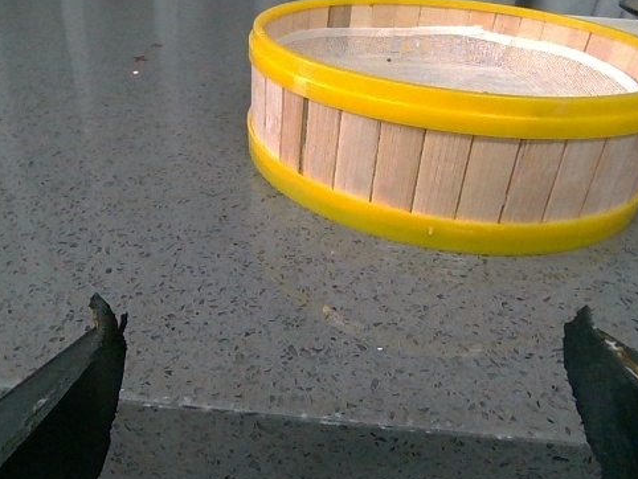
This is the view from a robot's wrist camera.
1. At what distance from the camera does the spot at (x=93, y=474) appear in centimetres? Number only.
8.7
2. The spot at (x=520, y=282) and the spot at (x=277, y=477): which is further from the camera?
spot at (x=520, y=282)
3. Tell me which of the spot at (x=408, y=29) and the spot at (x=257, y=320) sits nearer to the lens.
spot at (x=257, y=320)
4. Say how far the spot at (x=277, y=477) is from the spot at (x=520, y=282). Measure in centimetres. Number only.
11.7
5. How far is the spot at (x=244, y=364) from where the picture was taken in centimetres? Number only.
16.5
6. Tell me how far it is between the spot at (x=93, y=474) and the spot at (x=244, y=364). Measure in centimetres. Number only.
8.0
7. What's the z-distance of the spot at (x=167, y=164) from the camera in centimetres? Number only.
27.8
